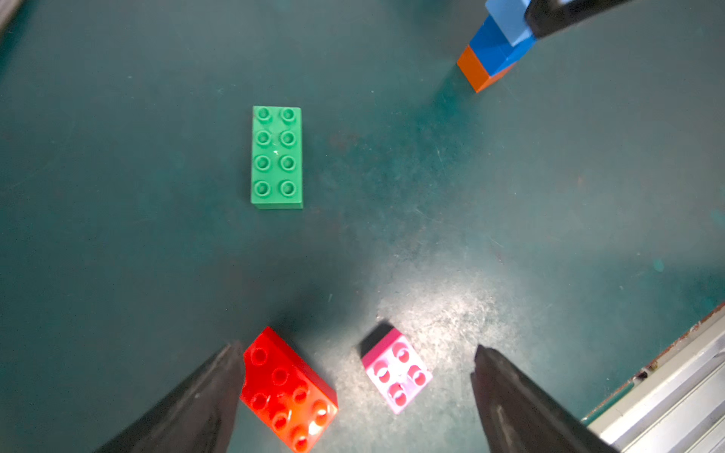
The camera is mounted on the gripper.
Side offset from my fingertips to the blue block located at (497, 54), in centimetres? right 10.1cm
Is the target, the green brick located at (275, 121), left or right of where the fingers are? left
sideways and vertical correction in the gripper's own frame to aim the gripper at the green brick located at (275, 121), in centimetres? left 5.6cm, then up 6.7cm
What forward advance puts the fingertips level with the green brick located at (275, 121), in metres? 0.117m
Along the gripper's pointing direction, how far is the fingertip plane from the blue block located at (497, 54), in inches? 6.1in
